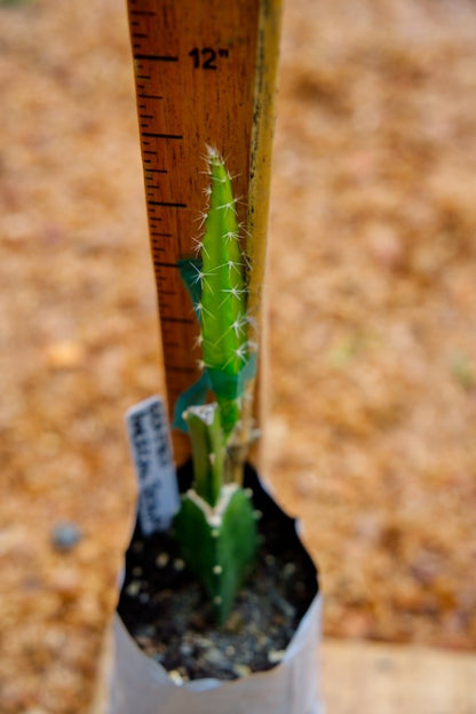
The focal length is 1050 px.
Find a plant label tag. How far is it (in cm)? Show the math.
Pixel: (153, 465)
Edges: (145, 399), (160, 530)
Apparent span = √((160 − 145)² + (530 − 399)²) = 132 px
Real span ≈ 5.8 cm
Distance = focal length × real span ÷ apparent span = 1050 × 5.8 ÷ 132 = 46.1 cm
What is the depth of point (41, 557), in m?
0.63
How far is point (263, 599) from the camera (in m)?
0.48
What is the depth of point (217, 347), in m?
0.39
